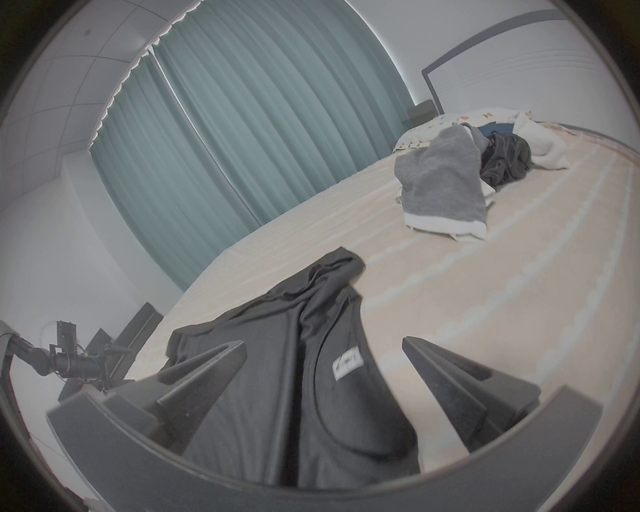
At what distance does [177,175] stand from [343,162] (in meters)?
1.589

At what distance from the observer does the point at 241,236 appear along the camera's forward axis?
1.638 m

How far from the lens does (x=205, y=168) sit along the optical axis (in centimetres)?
129.0

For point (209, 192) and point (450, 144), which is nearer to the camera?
point (450, 144)

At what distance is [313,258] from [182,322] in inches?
22.21

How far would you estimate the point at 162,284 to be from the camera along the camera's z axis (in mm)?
1798

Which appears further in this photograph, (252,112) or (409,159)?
(252,112)

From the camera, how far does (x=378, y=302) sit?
0.632 ft

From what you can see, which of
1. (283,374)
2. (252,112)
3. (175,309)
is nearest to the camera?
(283,374)

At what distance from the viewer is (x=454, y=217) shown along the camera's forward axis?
196 mm

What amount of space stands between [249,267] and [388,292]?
0.490m

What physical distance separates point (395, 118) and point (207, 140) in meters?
1.619

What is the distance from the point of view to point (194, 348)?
306mm

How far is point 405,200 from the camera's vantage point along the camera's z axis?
0.915 ft

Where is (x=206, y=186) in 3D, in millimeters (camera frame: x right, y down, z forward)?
(-1053, -658, 1373)

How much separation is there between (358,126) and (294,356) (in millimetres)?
1542

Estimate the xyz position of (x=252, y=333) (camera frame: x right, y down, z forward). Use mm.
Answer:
(-111, 128, 262)

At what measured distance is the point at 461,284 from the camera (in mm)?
148

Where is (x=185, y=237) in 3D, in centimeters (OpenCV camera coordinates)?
(-150.8, -21.8, 164.7)

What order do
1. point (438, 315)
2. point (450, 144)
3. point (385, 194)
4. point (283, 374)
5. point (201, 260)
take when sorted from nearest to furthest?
point (438, 315) < point (283, 374) < point (450, 144) < point (385, 194) < point (201, 260)

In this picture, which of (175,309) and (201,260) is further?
(201,260)

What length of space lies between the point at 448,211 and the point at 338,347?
227 mm

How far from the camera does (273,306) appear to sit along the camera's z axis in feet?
0.916
